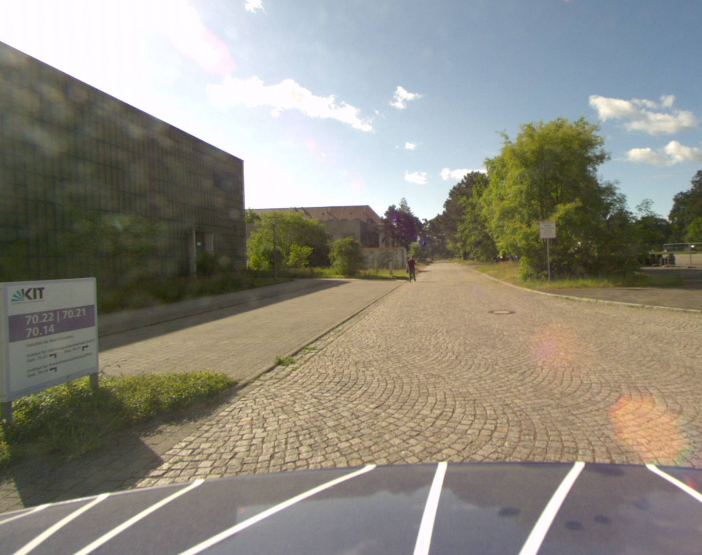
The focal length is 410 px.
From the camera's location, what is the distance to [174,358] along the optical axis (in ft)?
26.2

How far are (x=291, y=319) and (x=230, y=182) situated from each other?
26.7m

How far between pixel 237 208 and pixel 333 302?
78.6ft

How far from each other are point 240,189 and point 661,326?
34.8m

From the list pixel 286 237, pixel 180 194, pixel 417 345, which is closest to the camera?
pixel 417 345

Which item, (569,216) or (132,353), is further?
(569,216)

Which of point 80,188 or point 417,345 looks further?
point 80,188

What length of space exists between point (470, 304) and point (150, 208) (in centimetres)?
2138

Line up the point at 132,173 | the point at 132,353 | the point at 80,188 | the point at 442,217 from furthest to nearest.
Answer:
the point at 442,217, the point at 132,173, the point at 80,188, the point at 132,353

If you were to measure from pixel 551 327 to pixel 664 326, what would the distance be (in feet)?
8.32

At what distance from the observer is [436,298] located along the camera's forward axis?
16116 millimetres

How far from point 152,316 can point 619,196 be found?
64.4 ft

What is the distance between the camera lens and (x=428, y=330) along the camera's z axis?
362 inches

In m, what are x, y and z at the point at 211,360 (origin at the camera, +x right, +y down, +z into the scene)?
(-2.19, 1.38, 7.61)

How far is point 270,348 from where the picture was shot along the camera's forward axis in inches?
324

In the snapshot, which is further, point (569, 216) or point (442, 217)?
point (442, 217)

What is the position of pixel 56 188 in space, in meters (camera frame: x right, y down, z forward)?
(-12.63, -4.03, 21.60)

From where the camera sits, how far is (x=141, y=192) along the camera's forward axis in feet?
87.3

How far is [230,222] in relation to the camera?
118ft

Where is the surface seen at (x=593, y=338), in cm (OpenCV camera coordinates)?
(492, 125, 738)

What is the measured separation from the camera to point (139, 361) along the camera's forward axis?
7.91 meters

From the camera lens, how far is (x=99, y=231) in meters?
16.7

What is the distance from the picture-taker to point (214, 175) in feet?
111
